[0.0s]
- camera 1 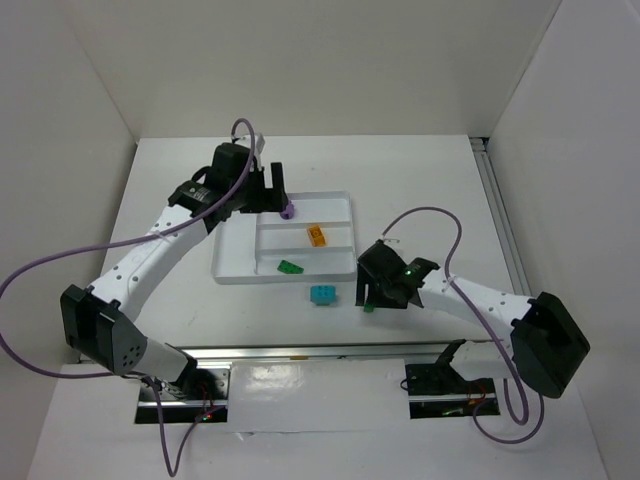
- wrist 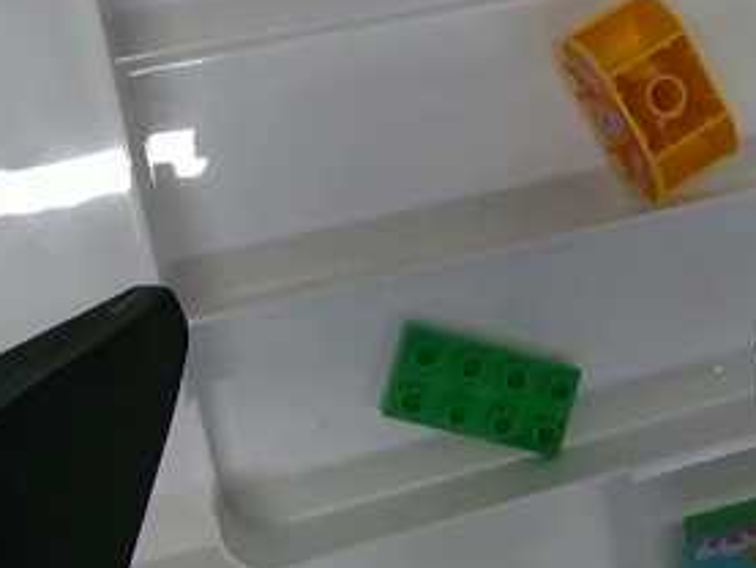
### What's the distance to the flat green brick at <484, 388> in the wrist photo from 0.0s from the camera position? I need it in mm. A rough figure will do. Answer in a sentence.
The flat green brick at <484, 388> in the wrist photo from 0.0s is at a depth of 366 mm.

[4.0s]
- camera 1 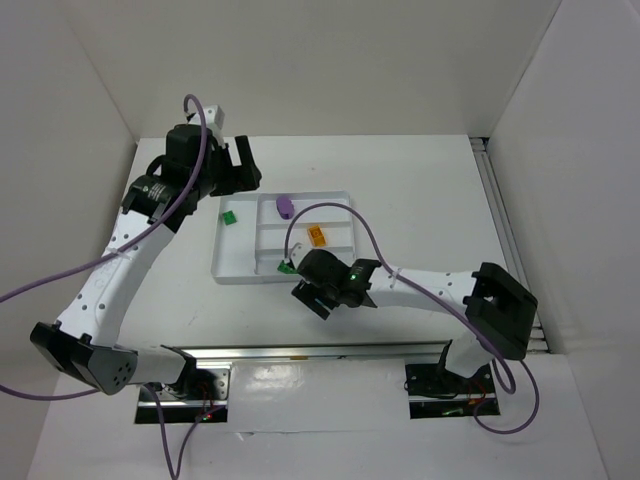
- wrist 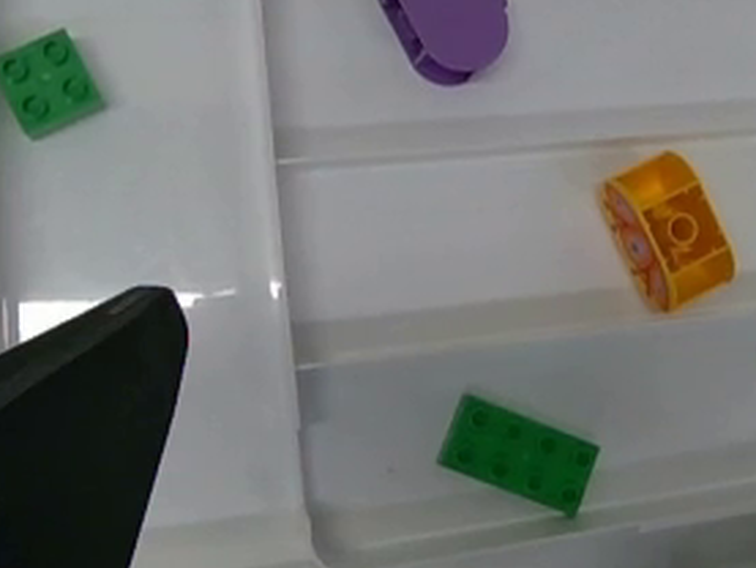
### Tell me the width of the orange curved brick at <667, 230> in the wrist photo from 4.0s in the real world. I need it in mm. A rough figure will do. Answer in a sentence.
To grasp the orange curved brick at <667, 230> in the wrist photo from 4.0s, the gripper must open about 43 mm.

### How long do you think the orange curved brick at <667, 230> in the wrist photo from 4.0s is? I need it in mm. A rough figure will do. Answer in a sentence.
The longest measurement of the orange curved brick at <667, 230> in the wrist photo from 4.0s is around 65 mm.

